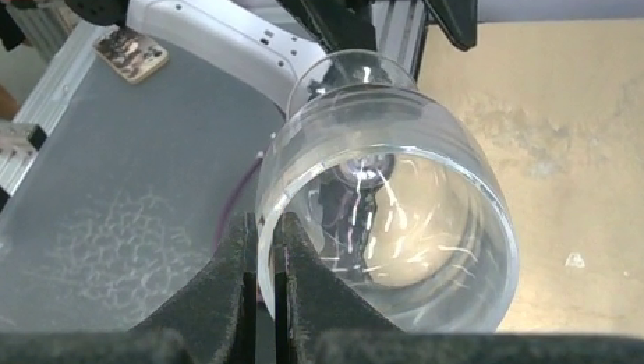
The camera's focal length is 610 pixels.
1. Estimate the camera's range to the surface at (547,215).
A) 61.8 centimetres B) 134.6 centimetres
A
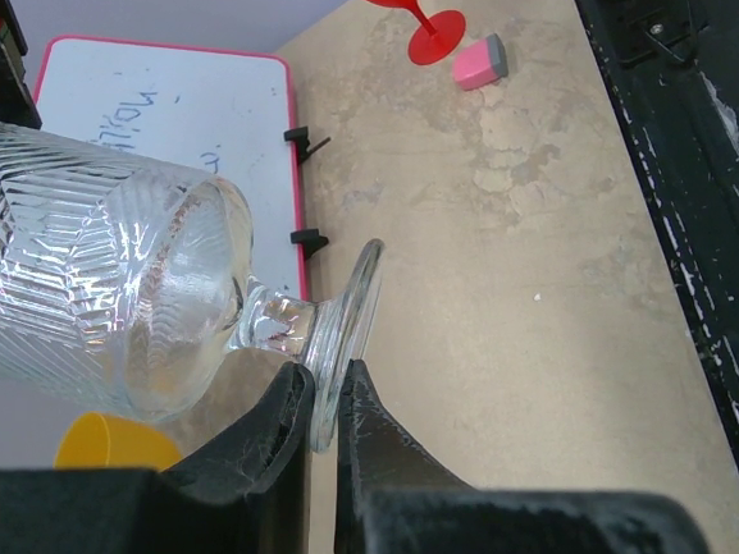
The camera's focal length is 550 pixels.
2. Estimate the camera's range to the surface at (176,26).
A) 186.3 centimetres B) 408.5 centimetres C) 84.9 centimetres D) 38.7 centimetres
C
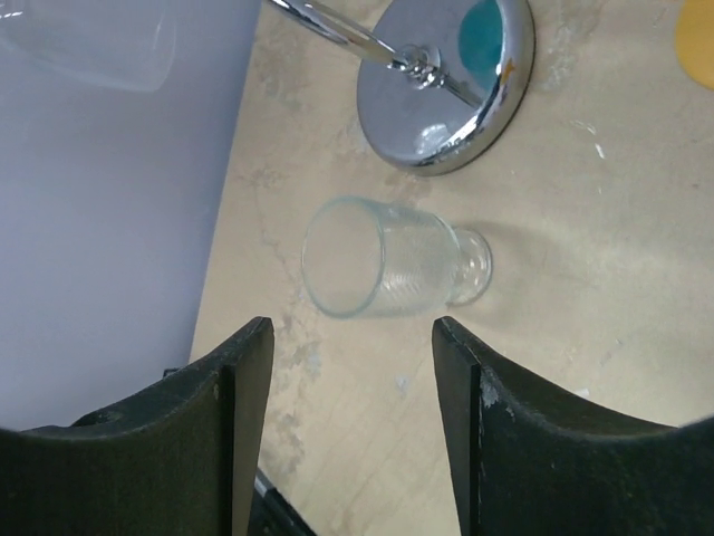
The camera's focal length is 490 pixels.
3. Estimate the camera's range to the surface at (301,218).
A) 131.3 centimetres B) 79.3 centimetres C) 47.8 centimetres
C
